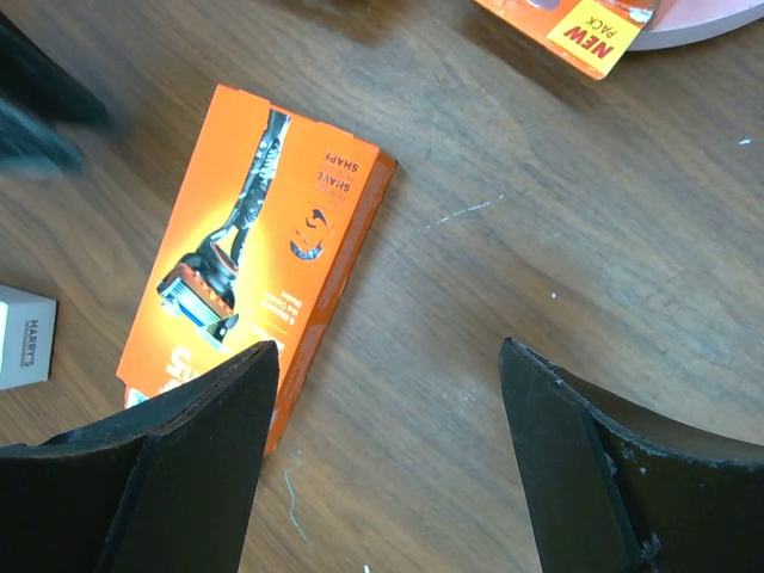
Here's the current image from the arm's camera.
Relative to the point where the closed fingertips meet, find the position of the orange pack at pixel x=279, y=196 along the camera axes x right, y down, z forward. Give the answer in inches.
-2.1, -2.6, 3.3
